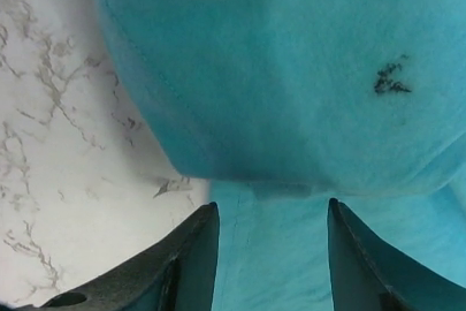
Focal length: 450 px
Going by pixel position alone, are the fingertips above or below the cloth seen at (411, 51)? Below.
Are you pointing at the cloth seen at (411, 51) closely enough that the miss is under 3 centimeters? No.
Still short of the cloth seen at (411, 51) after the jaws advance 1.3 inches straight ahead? No.
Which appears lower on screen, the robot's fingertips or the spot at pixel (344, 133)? The robot's fingertips.
